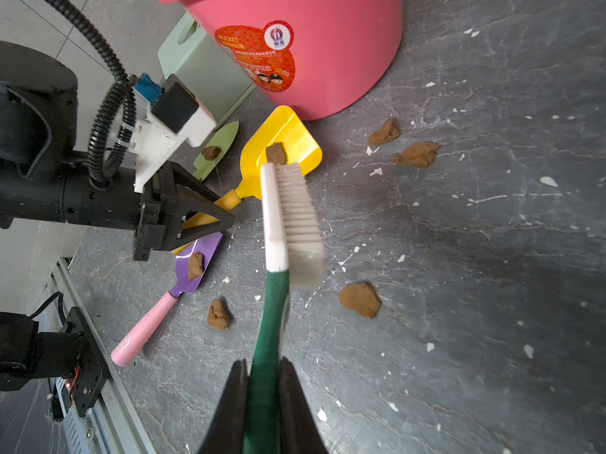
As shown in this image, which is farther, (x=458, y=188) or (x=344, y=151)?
(x=344, y=151)

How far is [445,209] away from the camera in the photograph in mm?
222

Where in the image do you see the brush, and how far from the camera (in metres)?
(277,220), 0.120 metres

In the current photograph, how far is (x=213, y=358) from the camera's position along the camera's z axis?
0.886 ft

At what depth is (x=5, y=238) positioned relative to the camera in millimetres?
486

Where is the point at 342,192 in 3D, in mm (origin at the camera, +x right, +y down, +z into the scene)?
(37, -32, 266)

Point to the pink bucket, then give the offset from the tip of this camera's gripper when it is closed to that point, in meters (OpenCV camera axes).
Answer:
(341, 59), offset (0.045, -0.187, 0.135)

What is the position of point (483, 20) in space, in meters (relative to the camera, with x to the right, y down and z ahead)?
(0.162, -0.176, 0.259)

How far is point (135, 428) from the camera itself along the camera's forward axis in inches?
11.28

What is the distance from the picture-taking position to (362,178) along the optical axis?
26.1 cm

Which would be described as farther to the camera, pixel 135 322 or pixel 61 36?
pixel 61 36

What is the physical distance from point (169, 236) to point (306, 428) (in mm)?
216

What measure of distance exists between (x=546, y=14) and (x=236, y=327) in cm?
37.7

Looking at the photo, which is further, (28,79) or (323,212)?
(323,212)

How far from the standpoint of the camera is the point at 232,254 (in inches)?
12.05

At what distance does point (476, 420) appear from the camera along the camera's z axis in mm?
175

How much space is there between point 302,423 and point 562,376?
7.08 inches

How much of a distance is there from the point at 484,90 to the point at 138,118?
11.33 inches

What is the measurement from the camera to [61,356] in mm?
345
